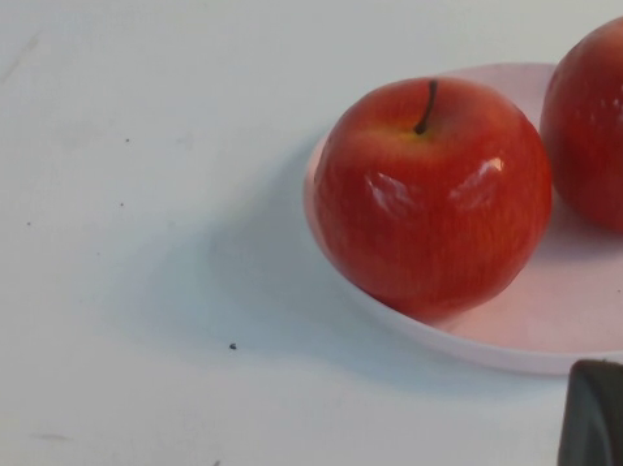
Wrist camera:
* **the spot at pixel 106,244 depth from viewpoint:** 33.9cm
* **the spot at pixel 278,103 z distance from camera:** 41.2cm
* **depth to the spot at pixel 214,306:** 30.5cm
